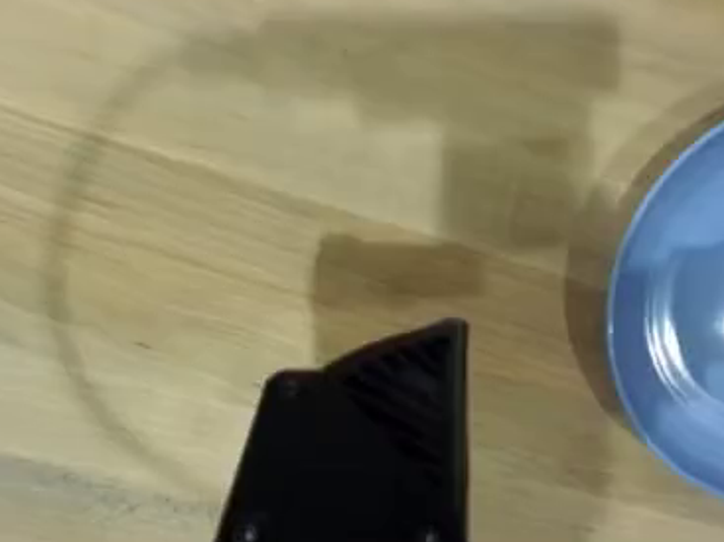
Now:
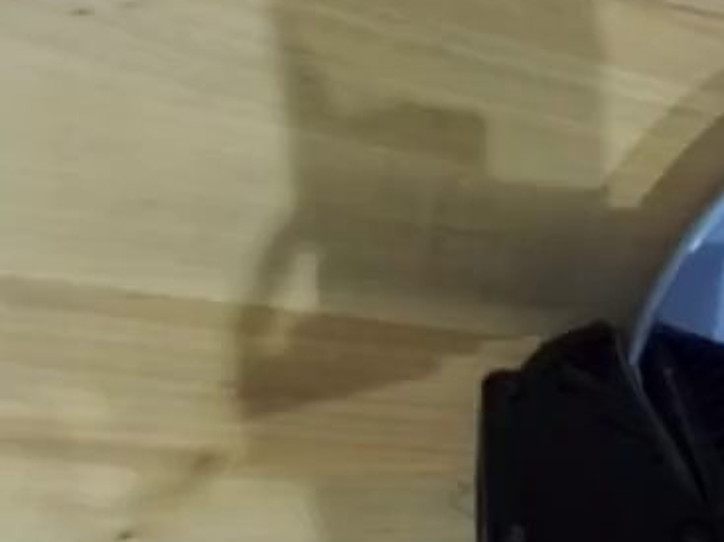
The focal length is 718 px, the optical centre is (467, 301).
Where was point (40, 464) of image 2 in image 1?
[275, 319]
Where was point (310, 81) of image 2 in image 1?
[454, 99]
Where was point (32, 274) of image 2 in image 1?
[296, 195]
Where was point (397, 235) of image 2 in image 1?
[496, 195]
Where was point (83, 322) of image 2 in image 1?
[316, 227]
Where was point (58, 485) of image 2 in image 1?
[281, 337]
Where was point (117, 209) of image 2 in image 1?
[345, 162]
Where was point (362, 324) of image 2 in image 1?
[471, 252]
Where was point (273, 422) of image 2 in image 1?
[411, 315]
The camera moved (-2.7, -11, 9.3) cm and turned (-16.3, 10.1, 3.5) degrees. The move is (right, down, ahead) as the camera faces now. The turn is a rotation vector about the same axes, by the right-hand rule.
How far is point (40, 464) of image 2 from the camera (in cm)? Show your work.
In image 1: (275, 319)
Lens distortion: small
Without the rotation = (275, 319) rotated by (16.3, -10.1, -3.5) degrees = (116, 121)
Shift in y = 121 − 464 = -343 px
Pixels from centre = 121 − 301 = -180 px
Depth = (focal length × move down − pixels from centre × move ahead) ÷ shift = (718 × (-11) − (-180) × 9.3) ÷ (-343) = (-7898 − (-1674)) ÷ (-343) = -6224 ÷ (-343) = 18.1 cm
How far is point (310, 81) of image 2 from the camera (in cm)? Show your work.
In image 1: (454, 99)
Lens distortion: small
Without the rotation = (454, 99) rotated by (16.3, -10.1, -3.5) degrees = (293, -150)
Shift in y = -150 − 81 = -231 px
Pixels from centre = -150 − 301 = -451 px
Depth = (focal length × move down − pixels from centre × move ahead) ÷ shift = (718 × (-11) − (-451) × 9.3) ÷ (-231) = (-7898 − (-4194.3)) ÷ (-231) = -3703.7 ÷ (-231) = 16.0 cm
